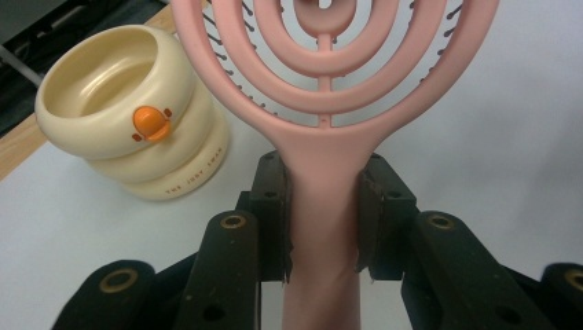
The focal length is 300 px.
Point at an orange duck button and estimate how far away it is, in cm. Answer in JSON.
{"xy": [150, 120], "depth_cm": 17.0}
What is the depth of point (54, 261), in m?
0.238
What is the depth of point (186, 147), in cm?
20.5
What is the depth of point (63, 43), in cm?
157.4
